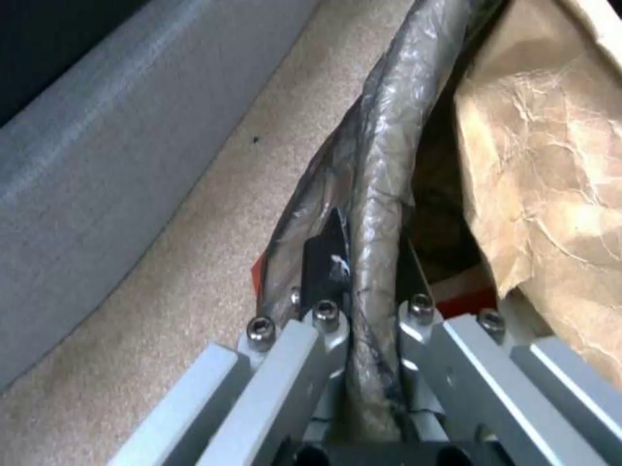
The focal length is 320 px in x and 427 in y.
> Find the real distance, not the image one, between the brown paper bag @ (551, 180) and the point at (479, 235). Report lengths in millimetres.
33 millimetres.
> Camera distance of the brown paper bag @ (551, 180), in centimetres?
13.2 centimetres.
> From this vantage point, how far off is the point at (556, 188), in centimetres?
13.1 centimetres.
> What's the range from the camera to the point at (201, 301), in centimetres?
37.1 centimetres.
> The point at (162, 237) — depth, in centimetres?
39.7 centimetres.
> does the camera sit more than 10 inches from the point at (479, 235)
No.
